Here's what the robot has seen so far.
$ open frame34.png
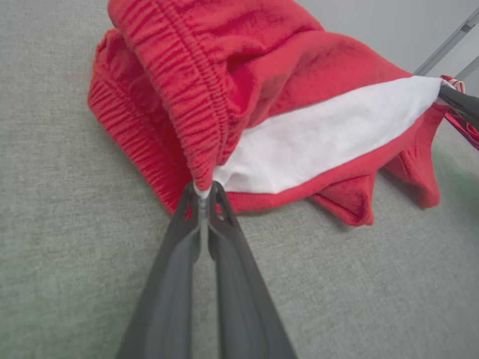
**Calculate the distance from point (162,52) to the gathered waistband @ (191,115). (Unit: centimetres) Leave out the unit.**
2

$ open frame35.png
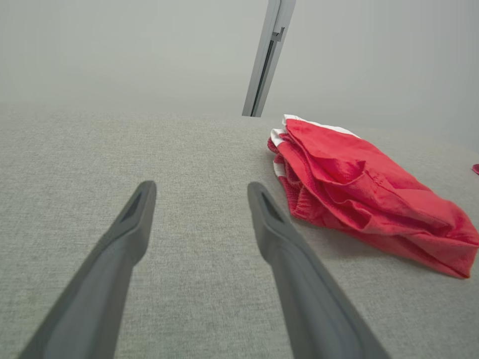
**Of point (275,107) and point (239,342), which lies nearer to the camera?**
point (239,342)

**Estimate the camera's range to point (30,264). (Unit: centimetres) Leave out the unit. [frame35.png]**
15

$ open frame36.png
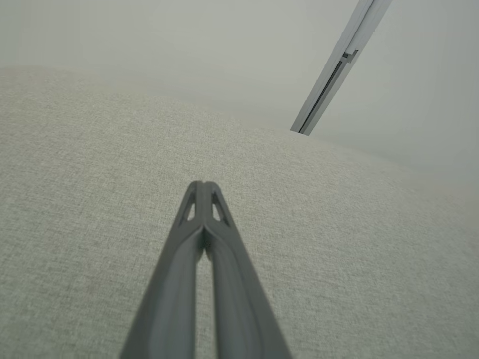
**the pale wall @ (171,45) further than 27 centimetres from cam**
yep

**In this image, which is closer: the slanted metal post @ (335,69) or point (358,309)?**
point (358,309)

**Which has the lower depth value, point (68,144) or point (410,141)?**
point (68,144)

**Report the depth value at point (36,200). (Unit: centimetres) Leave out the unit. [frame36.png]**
16

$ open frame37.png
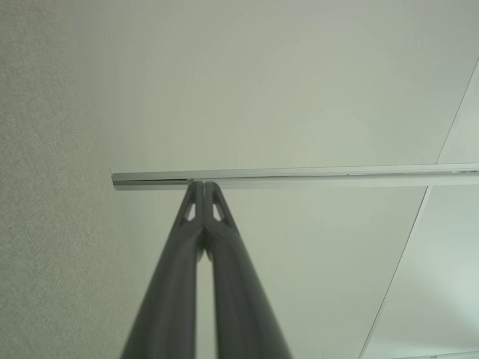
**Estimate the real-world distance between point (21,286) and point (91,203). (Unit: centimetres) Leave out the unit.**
14

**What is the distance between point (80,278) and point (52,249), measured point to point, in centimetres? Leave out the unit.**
7

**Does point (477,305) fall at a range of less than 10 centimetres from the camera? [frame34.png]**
nope

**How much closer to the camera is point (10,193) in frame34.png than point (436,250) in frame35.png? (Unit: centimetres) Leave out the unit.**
13

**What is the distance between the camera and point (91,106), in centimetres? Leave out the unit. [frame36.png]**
28

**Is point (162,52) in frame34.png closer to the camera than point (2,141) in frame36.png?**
yep

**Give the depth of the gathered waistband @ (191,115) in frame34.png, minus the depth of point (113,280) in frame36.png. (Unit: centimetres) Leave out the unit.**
-6

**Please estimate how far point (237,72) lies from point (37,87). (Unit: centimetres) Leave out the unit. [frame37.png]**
42

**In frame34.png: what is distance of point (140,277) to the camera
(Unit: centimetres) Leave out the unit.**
9

